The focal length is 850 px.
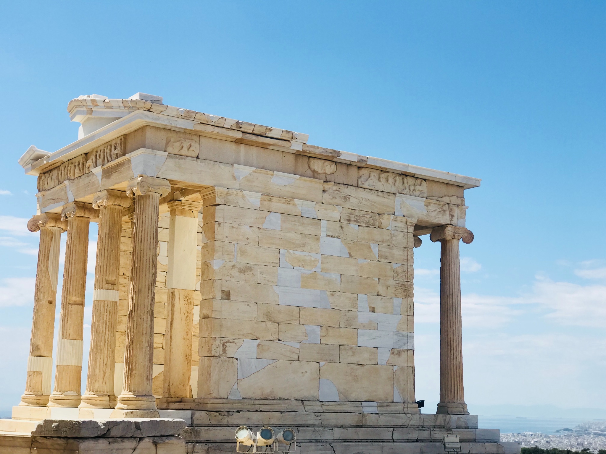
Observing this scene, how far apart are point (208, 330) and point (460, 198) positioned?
8680 mm

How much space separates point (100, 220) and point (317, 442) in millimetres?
7241

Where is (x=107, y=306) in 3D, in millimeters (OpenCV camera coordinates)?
(-4576, 1851, 19969)

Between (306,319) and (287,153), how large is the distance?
4.02 meters

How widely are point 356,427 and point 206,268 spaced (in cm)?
528

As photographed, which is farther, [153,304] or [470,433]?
[470,433]

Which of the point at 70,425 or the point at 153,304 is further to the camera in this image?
the point at 153,304

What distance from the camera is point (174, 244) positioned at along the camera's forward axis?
20734 millimetres

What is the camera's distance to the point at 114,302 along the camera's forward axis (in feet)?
65.9

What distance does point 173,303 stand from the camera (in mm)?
20594

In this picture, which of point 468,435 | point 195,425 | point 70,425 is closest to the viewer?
point 70,425

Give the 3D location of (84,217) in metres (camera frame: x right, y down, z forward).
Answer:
(-5.56, -0.24, 21.69)

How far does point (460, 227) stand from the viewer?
2342 cm

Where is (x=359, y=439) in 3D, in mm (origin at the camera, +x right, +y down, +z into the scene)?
(1326, 5036, 20203)

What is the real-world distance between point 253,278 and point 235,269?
1.60 ft

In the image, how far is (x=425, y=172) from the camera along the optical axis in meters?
23.0

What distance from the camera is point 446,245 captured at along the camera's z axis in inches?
919

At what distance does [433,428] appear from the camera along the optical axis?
2170 cm

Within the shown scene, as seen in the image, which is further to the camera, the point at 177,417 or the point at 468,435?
the point at 468,435

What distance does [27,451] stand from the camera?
11.3m

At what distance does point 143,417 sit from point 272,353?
133 inches

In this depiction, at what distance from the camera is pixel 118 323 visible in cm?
2231

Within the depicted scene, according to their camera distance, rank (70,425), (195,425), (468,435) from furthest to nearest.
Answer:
1. (468,435)
2. (195,425)
3. (70,425)
